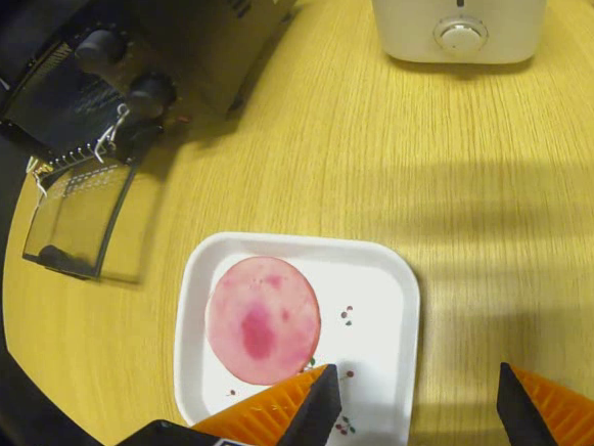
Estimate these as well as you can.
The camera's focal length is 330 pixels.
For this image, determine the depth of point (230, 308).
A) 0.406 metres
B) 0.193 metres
B)
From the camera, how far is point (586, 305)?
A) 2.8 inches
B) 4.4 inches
B)
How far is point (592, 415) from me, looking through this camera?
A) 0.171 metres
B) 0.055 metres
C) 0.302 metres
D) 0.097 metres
B)
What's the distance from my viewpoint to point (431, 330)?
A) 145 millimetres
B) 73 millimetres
A)
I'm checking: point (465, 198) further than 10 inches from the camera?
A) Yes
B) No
B)
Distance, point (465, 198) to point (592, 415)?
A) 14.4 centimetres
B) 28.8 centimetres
A)
